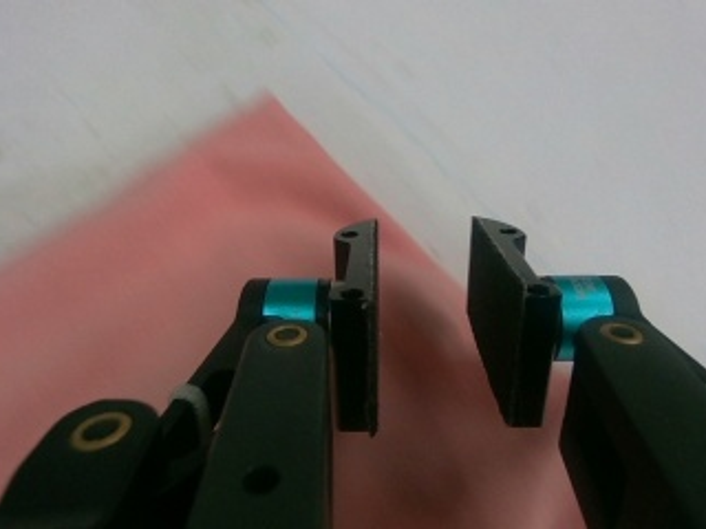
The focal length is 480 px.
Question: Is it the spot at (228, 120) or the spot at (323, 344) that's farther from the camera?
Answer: the spot at (228, 120)

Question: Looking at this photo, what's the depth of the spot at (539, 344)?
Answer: 8.5 cm

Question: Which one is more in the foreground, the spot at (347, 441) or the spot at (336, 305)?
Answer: the spot at (336, 305)

